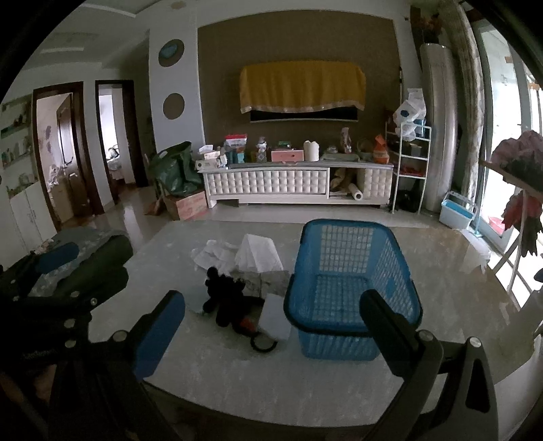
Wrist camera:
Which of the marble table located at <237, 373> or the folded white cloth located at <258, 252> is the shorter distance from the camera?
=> Looks like the marble table.
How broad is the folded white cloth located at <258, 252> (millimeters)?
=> Looks like 90 mm.
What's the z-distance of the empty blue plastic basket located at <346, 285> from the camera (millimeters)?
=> It's roughly 378 mm from the lens.
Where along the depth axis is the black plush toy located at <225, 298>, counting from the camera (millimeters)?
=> The depth is 314 mm.
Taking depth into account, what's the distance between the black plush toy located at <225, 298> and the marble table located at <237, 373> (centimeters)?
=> Roughly 12.1 cm.
